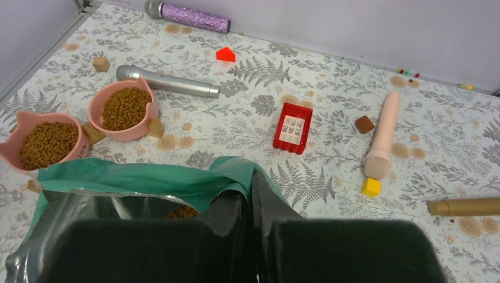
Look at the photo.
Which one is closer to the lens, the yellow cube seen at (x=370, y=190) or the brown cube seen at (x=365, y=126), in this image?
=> The yellow cube.
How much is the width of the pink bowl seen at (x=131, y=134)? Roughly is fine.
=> 5 inches.
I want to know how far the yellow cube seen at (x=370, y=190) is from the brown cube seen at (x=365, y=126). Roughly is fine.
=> 6 inches.
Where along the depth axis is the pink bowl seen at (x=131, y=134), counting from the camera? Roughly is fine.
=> 19 inches.
